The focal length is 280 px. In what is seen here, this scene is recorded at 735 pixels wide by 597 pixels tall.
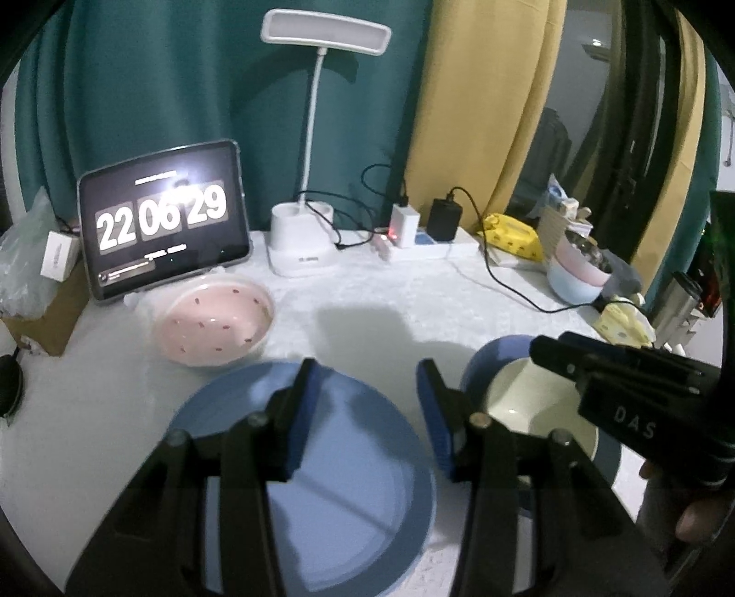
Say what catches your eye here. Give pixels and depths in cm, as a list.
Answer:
- white desk lamp [303,244]: 39.6 cm
- tablet clock [163,221]: 29.0 cm
- light blue plate [340,469]: 18.4 cm
- pink speckled bowl [214,319]: 27.6 cm

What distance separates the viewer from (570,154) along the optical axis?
3.419 ft

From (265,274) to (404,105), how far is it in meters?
0.346

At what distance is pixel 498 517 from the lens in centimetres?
4.1

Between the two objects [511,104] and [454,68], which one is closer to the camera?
[454,68]

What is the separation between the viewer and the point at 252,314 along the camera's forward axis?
10.92 inches

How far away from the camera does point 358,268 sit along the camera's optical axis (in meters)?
0.415

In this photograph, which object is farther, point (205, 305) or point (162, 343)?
point (205, 305)

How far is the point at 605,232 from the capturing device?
835 mm

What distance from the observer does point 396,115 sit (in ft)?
1.281

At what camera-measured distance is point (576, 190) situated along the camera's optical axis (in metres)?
1.026

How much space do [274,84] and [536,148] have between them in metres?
1.264

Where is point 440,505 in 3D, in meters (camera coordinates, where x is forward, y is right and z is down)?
(0.177, 0.060, 0.169)

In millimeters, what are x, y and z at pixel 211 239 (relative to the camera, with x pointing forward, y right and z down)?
(335, -208, -77)

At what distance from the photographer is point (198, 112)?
29.4 cm

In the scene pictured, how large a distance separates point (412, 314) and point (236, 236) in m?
0.259

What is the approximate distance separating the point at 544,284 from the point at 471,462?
50.7 centimetres

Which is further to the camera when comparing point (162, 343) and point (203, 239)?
point (203, 239)
